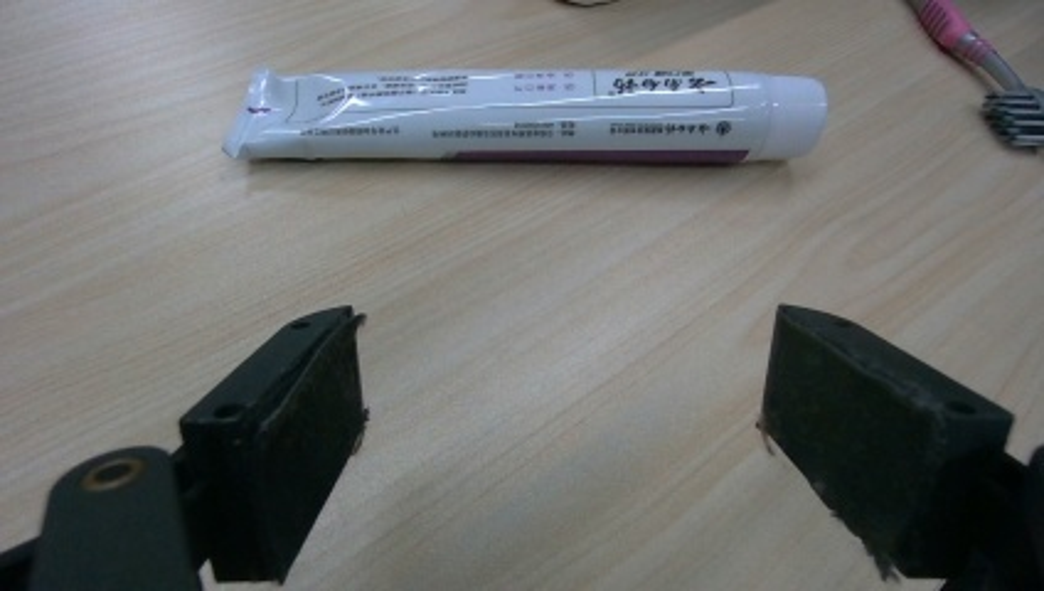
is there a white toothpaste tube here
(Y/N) Y
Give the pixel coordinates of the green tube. No green tube in view
